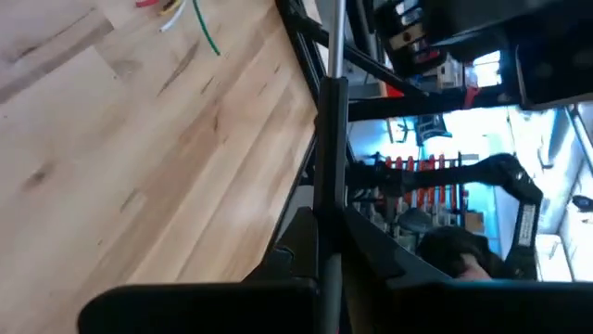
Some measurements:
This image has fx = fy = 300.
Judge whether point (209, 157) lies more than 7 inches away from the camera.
Yes

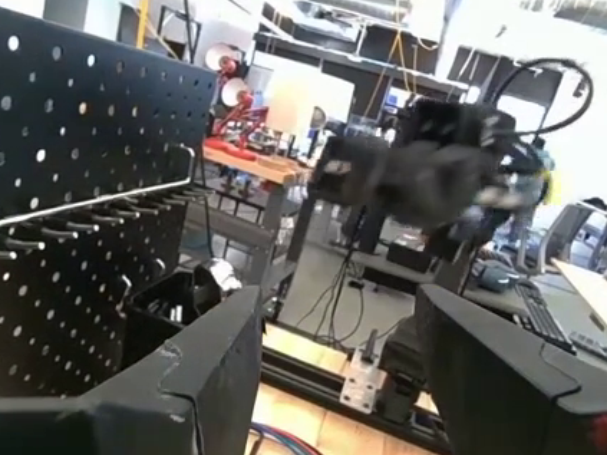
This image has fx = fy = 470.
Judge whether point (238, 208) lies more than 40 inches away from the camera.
Yes

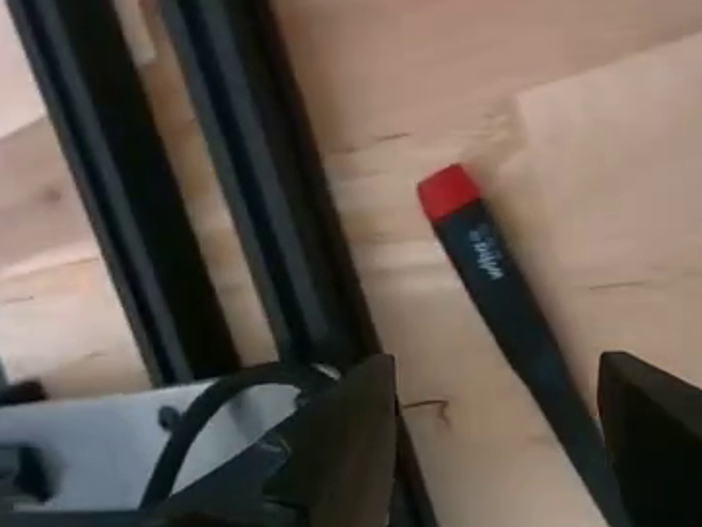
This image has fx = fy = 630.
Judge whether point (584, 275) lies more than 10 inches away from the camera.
No

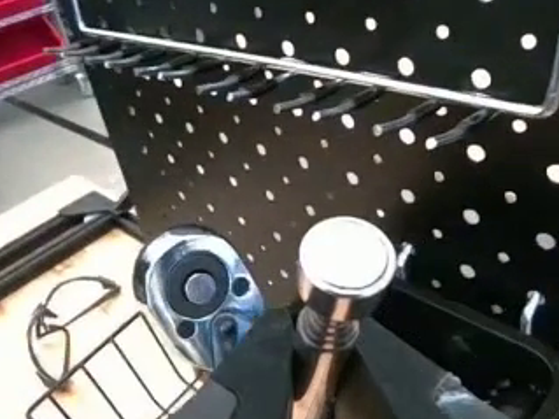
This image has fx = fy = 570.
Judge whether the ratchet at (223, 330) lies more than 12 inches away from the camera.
No

